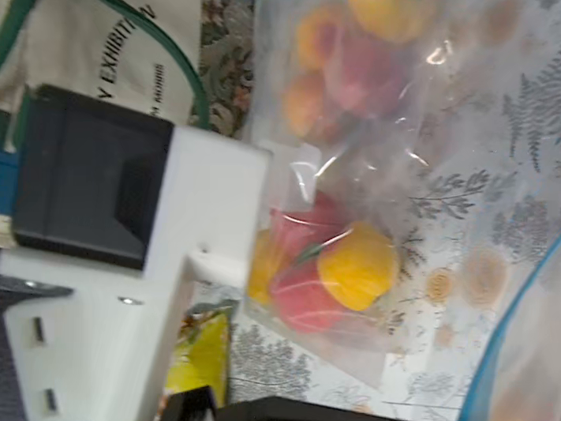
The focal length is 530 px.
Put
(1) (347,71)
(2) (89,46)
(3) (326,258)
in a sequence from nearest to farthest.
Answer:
(3) (326,258)
(1) (347,71)
(2) (89,46)

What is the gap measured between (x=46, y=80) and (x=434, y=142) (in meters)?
0.34

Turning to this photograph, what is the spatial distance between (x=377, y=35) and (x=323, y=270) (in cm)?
18.6

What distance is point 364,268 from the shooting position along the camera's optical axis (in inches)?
16.32

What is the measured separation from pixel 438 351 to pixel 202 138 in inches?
12.44

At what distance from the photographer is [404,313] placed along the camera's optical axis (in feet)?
1.42

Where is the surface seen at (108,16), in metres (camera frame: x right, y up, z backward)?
(-0.145, 0.163, -0.601)

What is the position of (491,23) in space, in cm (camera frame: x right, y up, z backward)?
(17.1, 14.4, -42.5)

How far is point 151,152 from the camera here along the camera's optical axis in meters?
0.13

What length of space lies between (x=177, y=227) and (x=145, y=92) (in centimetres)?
50.5

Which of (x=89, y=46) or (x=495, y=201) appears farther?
(x=89, y=46)

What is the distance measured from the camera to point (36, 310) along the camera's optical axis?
14.5 centimetres

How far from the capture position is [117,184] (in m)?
0.13

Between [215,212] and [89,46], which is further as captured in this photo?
[89,46]

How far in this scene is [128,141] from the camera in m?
0.13

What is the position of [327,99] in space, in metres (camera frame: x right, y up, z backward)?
(0.045, 0.087, -0.479)

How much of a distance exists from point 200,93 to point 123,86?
0.07 metres

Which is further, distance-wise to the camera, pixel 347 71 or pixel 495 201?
pixel 347 71

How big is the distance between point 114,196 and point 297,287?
1.080 feet

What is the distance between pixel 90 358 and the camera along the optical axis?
0.459 feet

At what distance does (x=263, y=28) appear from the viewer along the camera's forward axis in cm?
57.2

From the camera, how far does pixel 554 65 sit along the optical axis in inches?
14.35

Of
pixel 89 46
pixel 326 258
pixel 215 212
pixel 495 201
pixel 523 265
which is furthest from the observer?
pixel 89 46
